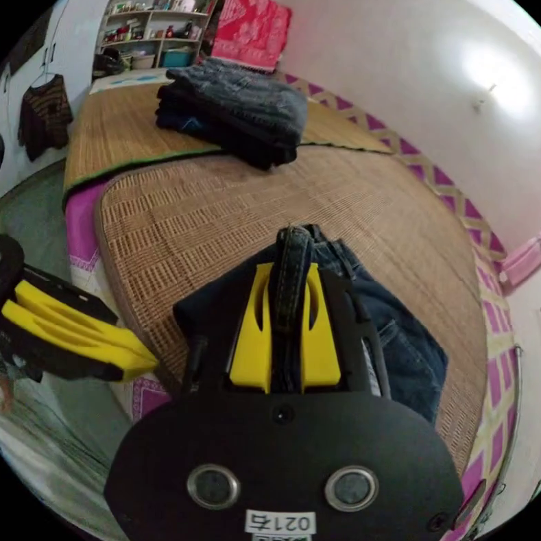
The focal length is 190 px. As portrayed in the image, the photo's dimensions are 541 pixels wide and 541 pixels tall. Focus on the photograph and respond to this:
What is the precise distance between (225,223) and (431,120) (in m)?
2.303

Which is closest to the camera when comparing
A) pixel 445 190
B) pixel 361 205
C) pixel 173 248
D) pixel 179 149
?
pixel 173 248

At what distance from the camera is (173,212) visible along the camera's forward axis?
0.295 m

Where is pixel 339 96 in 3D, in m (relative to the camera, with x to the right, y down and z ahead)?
(0.772, -2.068, 1.611)

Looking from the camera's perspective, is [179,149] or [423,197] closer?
[179,149]

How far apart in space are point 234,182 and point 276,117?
197 millimetres

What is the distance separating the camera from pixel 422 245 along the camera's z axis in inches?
22.26

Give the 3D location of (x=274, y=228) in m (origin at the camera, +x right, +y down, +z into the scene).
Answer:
(0.007, -0.078, 0.353)

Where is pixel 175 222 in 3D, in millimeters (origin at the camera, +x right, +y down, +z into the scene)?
(-154, -76, 288)

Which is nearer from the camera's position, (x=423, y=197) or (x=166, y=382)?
(x=166, y=382)

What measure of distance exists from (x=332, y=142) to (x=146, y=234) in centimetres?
94.7

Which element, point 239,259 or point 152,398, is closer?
point 152,398

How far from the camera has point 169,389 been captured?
18.9 centimetres

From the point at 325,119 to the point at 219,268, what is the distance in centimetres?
148.9

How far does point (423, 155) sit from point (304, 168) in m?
1.882

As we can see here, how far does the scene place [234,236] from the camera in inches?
12.33

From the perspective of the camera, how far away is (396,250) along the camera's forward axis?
468mm

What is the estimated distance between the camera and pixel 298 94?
483 mm

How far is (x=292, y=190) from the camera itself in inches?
17.51

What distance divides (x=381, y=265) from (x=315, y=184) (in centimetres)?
28.6

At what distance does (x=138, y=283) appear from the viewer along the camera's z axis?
0.740 ft

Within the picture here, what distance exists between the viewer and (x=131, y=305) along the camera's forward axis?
212mm

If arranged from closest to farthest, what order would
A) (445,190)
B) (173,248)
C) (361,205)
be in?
1. (173,248)
2. (361,205)
3. (445,190)
